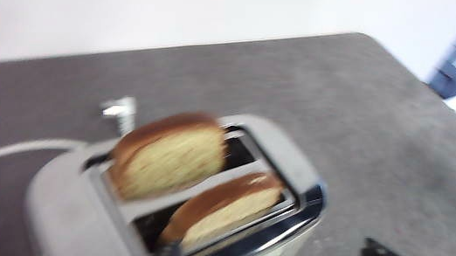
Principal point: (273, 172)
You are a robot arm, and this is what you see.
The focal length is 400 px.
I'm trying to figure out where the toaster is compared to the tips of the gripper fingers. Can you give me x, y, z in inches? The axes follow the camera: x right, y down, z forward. (-5.3, 0.7, 6.4)
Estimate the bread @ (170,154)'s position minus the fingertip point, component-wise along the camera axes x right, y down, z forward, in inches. (-3.4, -1.7, 7.9)
